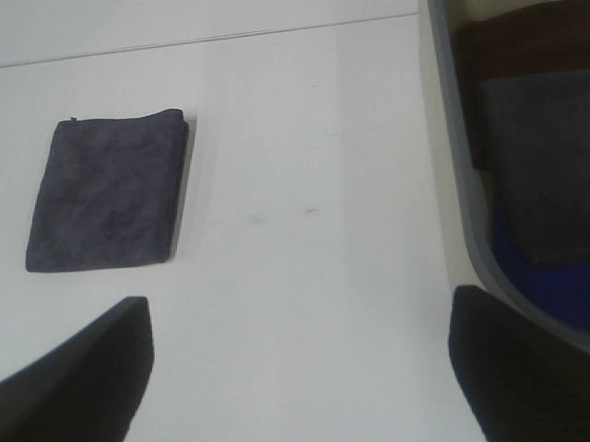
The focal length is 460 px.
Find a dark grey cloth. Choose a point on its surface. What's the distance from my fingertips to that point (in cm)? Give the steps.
Where the fingertips would meet: pixel (296, 324), depth ≈ 12.0 cm
Dark grey cloth: pixel (105, 209), depth ≈ 47.4 cm
Ahead = object depth - fingertip depth = 47.4 - 12.0 = 35.4 cm
Right of the fingertips ≈ -19.4 cm
Down from the fingertips ≈ -2.7 cm
Distance = √(ahead² + right² + down²) = √(35.4² + (-19.4)² + (-2.7)²) = 40.5 cm
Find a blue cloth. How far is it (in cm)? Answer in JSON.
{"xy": [558, 289], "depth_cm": 37.2}
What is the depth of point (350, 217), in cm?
44.4
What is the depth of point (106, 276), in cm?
46.2
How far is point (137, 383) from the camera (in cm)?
11.0
